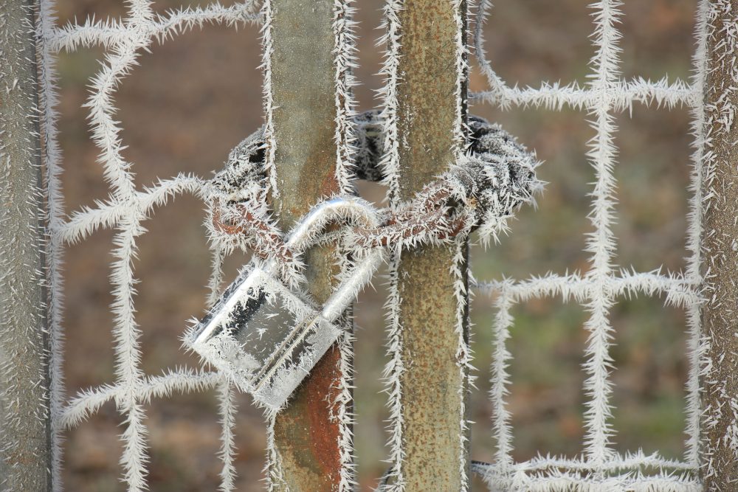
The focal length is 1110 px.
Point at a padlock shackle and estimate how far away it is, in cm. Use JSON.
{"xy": [328, 216], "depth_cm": 51.3}
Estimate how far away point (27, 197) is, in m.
0.573
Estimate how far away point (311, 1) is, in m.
0.512
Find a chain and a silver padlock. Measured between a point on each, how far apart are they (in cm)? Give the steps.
Chain: pixel (398, 226), depth ≈ 50.0 cm
Silver padlock: pixel (282, 314), depth ≈ 51.2 cm
Difference in the image plane ≈ 6.7 cm
Depth difference = 51.2 - 50.0 = 1.2 cm
Distance = sqrt(difference in the image plane^2 + depth difference^2) = sqrt(6.7^2 + 1.2^2) = 6.8 cm
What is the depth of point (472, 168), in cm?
51.2
